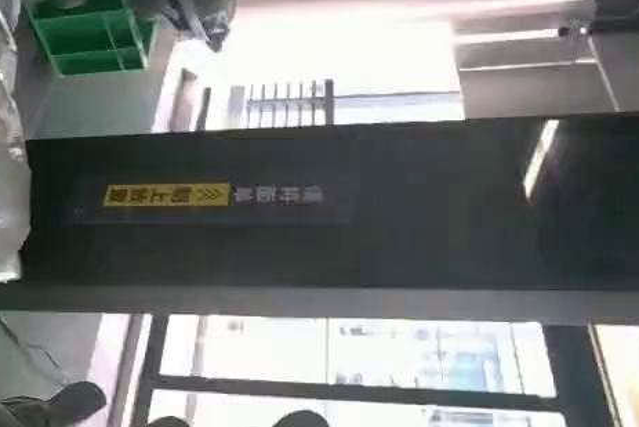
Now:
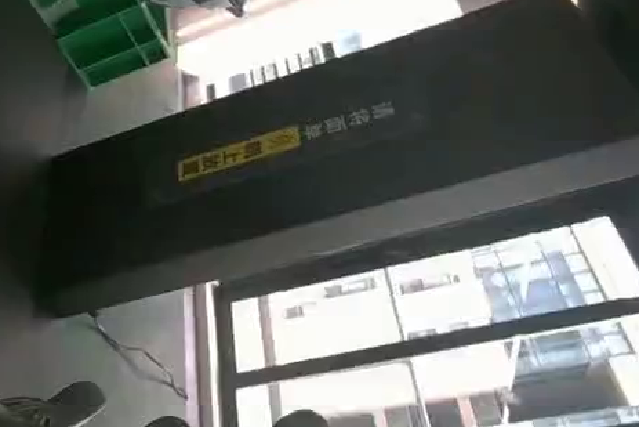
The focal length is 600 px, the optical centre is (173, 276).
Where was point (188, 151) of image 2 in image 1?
[120, 178]
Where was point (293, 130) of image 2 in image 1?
[224, 187]
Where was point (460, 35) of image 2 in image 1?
[406, 139]
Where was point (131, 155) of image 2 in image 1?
[68, 165]
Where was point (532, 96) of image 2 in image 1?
[450, 221]
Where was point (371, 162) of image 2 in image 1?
[287, 242]
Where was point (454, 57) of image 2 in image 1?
[394, 160]
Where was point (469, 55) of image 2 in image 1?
[408, 163]
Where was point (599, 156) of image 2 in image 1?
[492, 298]
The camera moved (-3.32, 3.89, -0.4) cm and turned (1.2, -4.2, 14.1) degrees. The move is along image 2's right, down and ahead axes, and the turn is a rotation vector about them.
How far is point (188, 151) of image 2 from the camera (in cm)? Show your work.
Same point in image 1: (120, 178)
Lens distortion: small
Without the rotation = (120, 178) rotated by (-1.2, 4.2, -14.1) degrees = (143, 202)
Disparity in y = 202 - 151 = 51 px
Pixels from centre = 202 - 276 = -74 px
Depth = (focal length · move down - pixels from centre · move ahead) / disparity = (600 · 3.89 - (-74) · (-0.4)) / 51 = (2334 - 29.6) / 51 = 2304.4 / 51 = 45.2 cm
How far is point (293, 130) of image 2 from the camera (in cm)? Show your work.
Same point in image 1: (224, 187)
Lens distortion: small
Without the rotation = (224, 187) rotated by (-1.2, 4.2, -14.1) degrees = (246, 184)
Disparity in y = 184 - 130 = 54 px
Pixels from centre = 184 - 276 = -92 px
Depth = (focal length · move down - pixels from centre · move ahead) / disparity = (600 · 3.89 - (-92) · (-0.4)) / 54 = (2334 - 36.8) / 54 = 2297.2 / 54 = 42.5 cm
